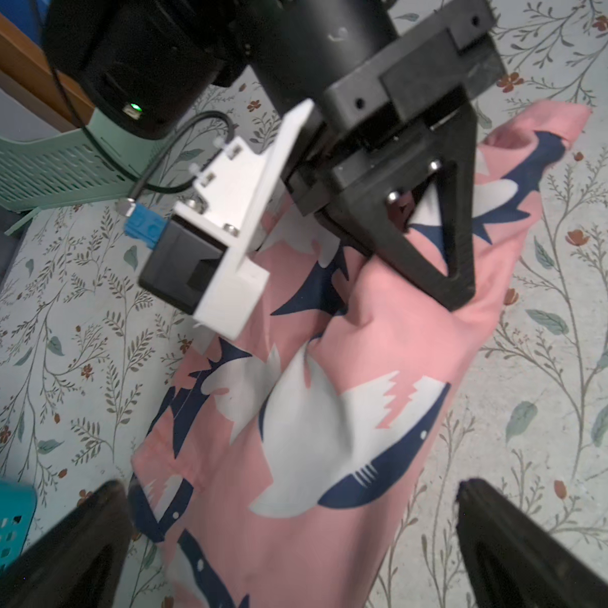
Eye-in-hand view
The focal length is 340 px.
> Determine whether the shorts at (335,421) is positioned to the right of the gripper in the frame. Reply YES or NO.
YES
> how far do I still have to push forward to be even with the shorts at (335,421)
Answer in cm.
5.5cm
